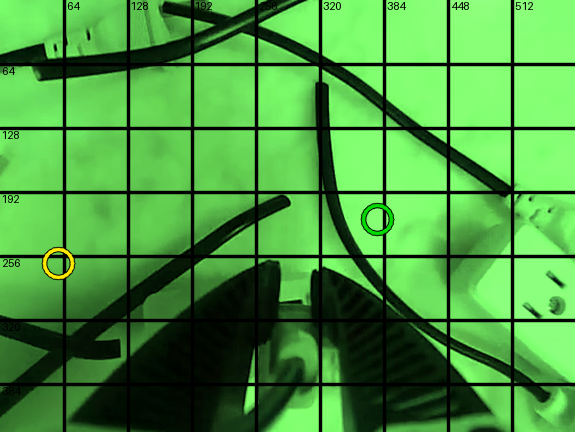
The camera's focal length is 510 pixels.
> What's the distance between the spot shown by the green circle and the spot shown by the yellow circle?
98 millimetres
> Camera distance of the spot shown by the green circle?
166 millimetres
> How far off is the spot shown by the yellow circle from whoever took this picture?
159 millimetres
